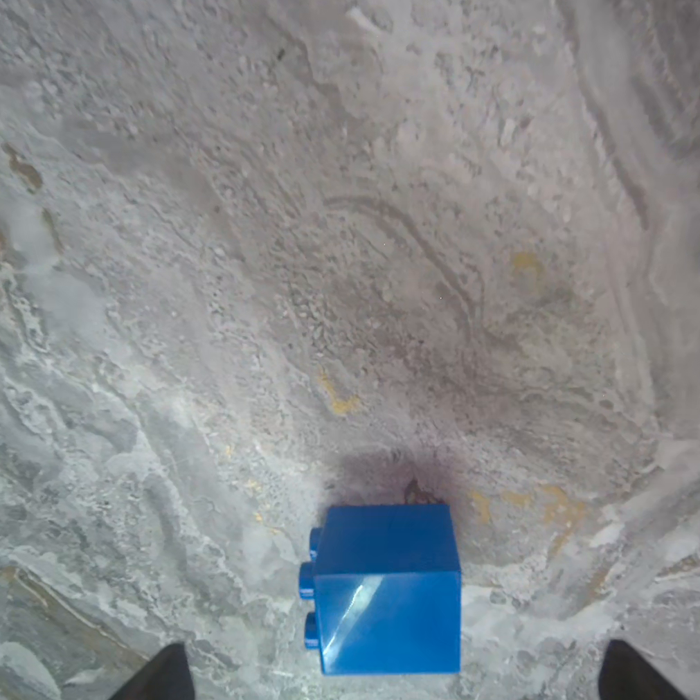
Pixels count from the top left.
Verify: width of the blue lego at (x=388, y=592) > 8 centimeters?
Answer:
No
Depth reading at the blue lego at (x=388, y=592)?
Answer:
About 12.0 centimeters
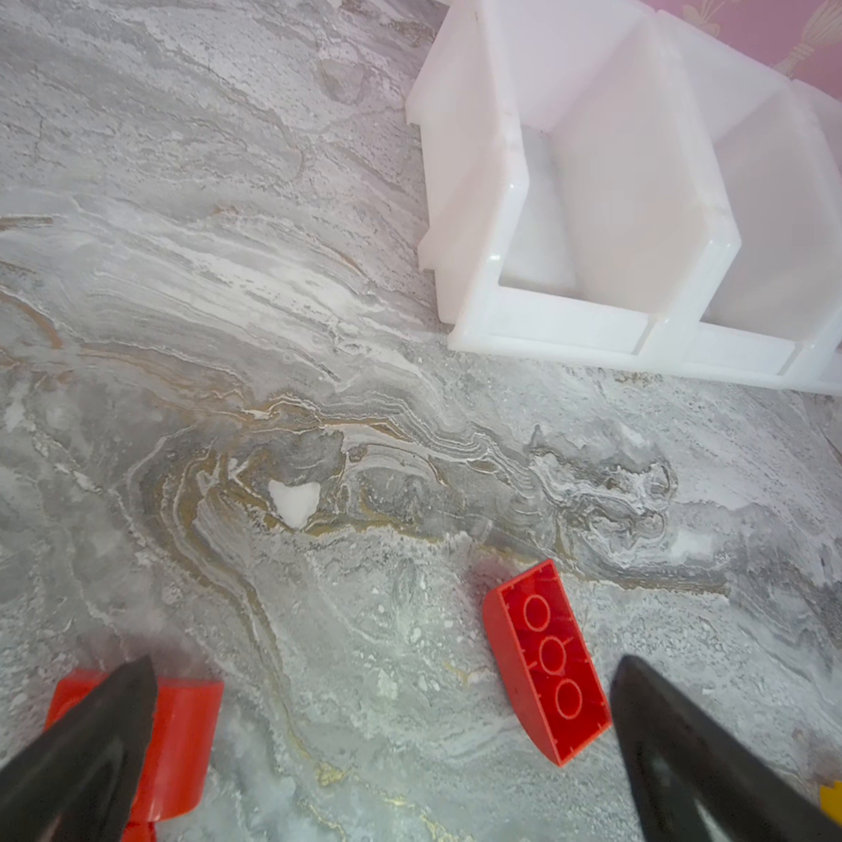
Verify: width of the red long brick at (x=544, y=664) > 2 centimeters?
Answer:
Yes
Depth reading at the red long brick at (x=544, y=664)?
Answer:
About 19.7 centimeters
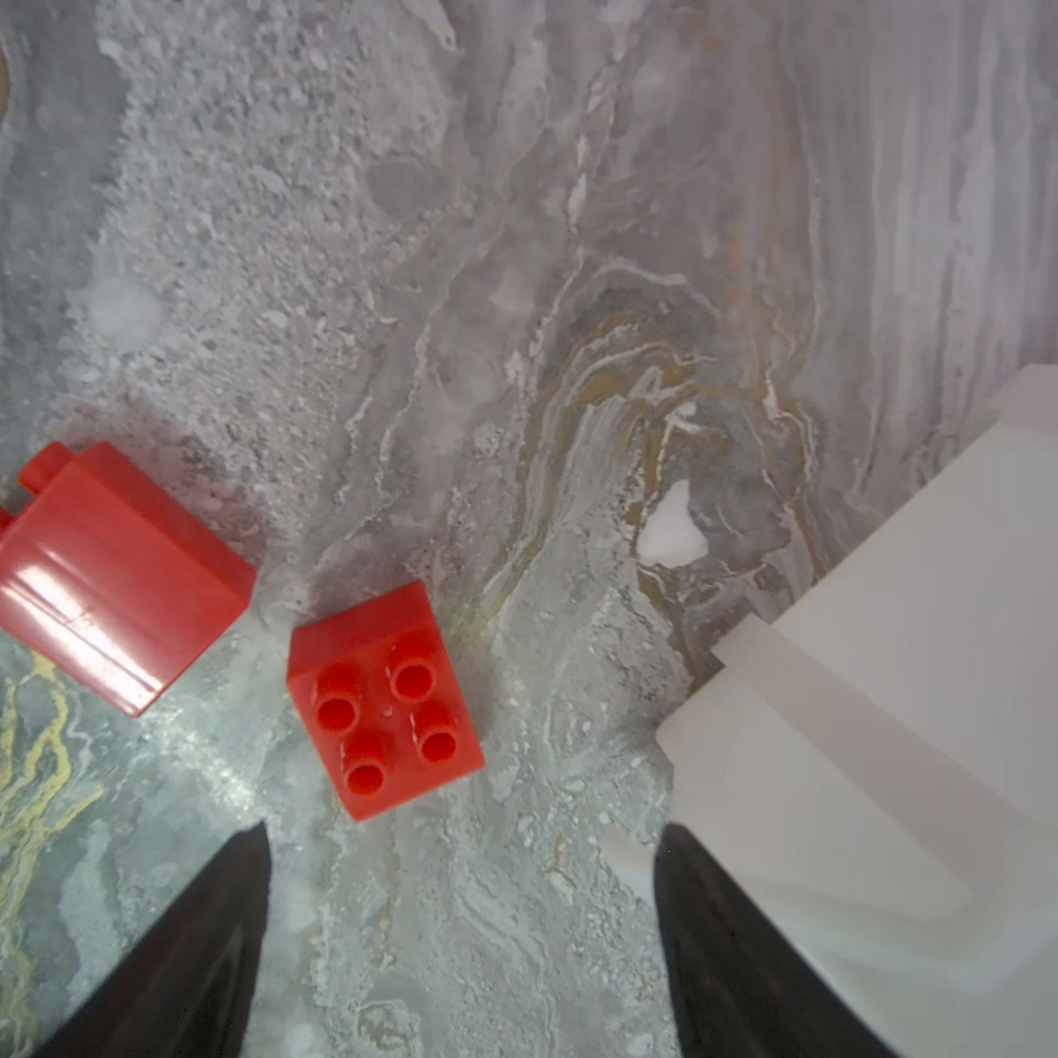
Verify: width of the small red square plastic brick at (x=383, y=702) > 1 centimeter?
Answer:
Yes
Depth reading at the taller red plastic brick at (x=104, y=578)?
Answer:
About 10.8 centimeters
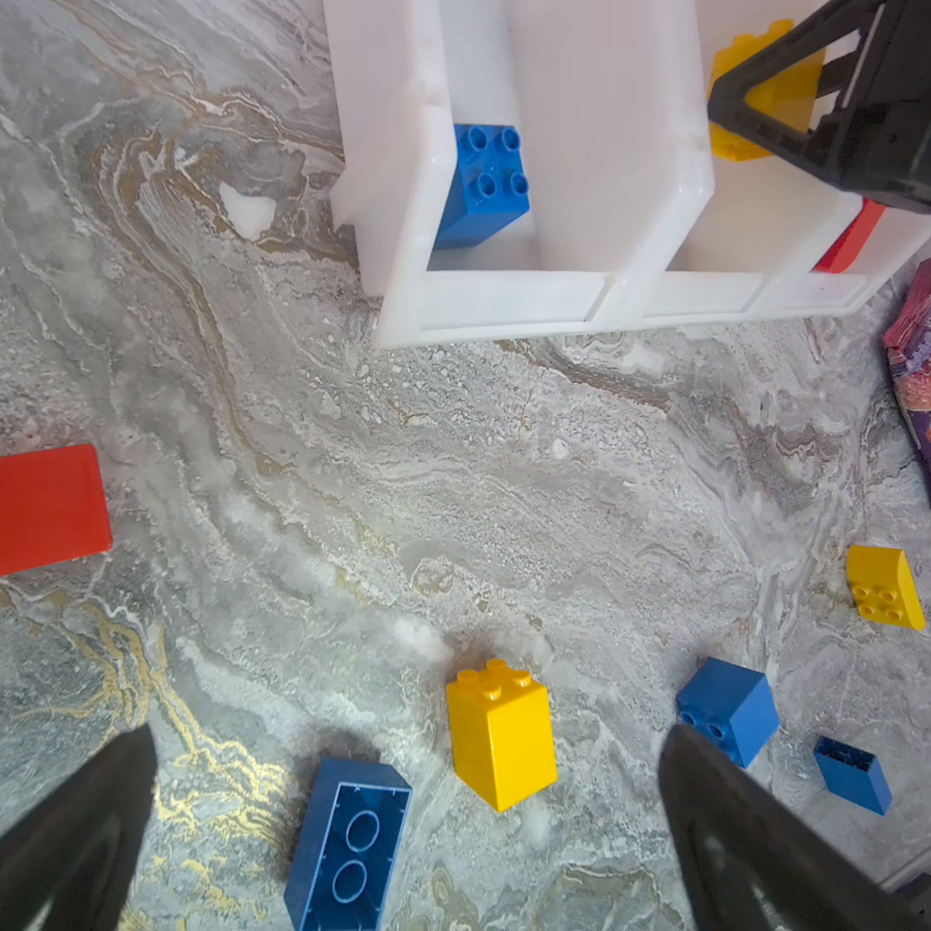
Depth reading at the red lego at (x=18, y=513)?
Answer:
About 15.3 centimeters
